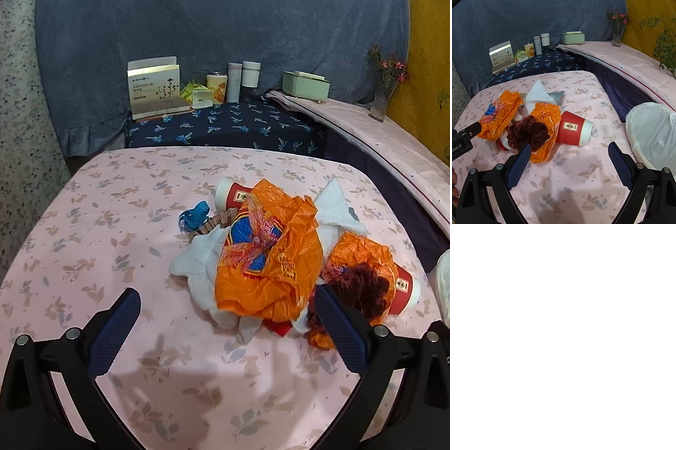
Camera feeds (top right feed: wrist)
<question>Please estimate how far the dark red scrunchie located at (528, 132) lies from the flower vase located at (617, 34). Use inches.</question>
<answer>approximately 46.9 inches</answer>
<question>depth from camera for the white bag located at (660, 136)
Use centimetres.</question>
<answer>approximately 26.6 centimetres</answer>
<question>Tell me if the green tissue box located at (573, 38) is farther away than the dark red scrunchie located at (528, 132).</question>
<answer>yep</answer>
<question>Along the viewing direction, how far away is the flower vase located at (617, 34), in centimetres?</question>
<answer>approximately 77.7 centimetres</answer>
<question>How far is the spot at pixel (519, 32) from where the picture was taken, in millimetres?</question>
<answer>approximately 688 millimetres</answer>
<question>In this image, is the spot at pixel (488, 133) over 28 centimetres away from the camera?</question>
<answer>nope</answer>
